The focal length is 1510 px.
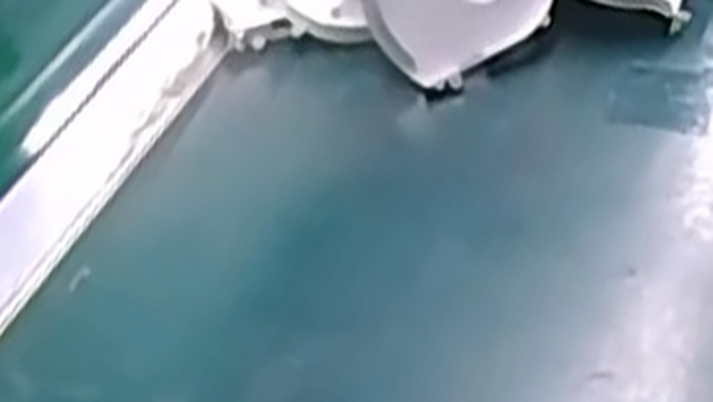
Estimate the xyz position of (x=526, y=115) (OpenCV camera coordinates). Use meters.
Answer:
(0.070, -0.035, 0.617)

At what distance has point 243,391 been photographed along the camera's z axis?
1.670 feet

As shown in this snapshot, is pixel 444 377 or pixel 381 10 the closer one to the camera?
pixel 444 377

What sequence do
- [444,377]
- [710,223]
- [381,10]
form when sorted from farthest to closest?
[381,10]
[710,223]
[444,377]

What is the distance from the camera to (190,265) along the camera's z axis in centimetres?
55.5

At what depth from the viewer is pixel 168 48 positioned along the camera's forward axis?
675mm

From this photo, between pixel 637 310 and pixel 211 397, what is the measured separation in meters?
0.150

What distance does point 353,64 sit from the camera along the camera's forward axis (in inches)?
25.54

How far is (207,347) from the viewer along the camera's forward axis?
52.2 cm

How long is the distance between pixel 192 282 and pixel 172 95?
126 millimetres

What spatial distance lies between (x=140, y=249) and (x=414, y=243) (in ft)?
0.335

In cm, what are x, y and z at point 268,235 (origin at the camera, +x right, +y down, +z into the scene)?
(-3.2, 1.3, 56.5)

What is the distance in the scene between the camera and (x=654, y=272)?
53.7cm

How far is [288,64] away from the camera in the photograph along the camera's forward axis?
657 mm

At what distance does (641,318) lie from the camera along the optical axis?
20.51 inches

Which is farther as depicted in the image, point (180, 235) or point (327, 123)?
point (327, 123)

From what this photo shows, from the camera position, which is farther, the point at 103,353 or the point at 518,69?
the point at 518,69

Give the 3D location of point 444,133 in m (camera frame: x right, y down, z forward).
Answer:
(0.036, -0.028, 0.615)

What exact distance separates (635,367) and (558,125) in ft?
0.455

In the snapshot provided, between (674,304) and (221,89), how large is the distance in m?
0.232

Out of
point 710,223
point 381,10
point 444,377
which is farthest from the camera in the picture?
point 381,10

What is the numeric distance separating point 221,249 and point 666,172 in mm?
173

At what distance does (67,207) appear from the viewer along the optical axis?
585mm
